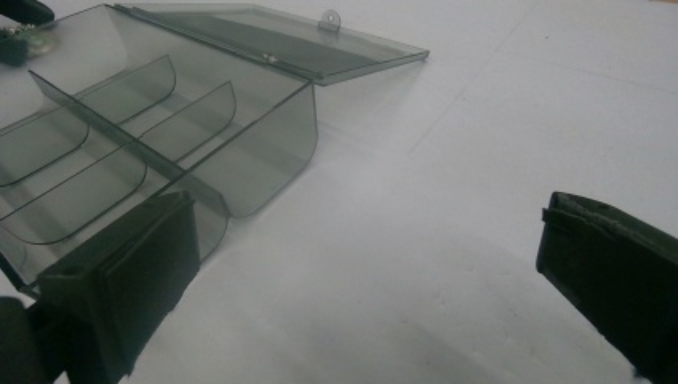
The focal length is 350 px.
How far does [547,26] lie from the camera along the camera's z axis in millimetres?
276

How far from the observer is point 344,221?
0.155 m

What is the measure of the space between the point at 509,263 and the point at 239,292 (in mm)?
108

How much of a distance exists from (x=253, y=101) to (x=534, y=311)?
0.162m

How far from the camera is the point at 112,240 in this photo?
61 mm

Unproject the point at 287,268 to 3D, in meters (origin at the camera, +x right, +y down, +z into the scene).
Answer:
(-0.021, 0.031, 0.141)

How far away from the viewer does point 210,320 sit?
0.417 ft

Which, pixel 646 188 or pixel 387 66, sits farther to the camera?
pixel 387 66

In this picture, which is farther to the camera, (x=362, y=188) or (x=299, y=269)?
(x=362, y=188)

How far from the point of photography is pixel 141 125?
209 millimetres

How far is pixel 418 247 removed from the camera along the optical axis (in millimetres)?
145

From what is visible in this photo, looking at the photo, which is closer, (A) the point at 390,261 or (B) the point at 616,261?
(B) the point at 616,261

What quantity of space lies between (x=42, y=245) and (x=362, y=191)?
0.144 metres

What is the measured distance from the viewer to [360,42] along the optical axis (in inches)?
10.47

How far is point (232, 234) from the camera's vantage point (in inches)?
6.00

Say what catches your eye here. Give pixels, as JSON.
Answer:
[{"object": "clear compartment box", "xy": [162, 135]}]

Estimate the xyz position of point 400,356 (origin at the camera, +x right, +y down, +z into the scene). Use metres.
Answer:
(0.021, 0.056, 0.117)

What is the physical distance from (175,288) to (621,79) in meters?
0.281
